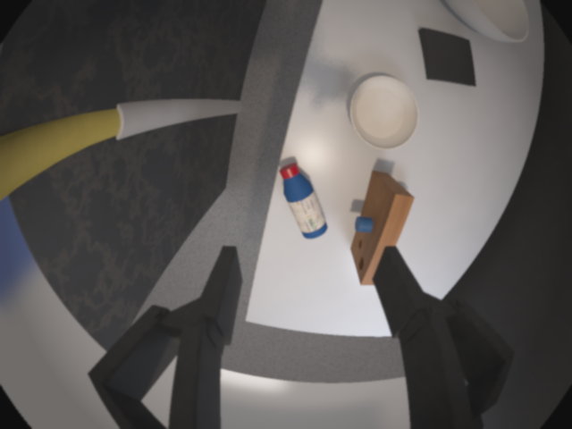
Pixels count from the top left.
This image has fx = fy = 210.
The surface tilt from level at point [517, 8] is 84 deg.
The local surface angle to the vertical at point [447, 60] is 90 deg.
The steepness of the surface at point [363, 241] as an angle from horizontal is 89 deg.
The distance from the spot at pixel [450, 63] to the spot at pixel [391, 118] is 16.4 centimetres.
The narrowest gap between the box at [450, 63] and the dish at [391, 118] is 5.5 centimetres.
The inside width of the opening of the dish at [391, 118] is 11.2 centimetres.
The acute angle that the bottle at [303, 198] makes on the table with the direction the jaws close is 66 deg.
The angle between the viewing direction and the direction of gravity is 30 deg.
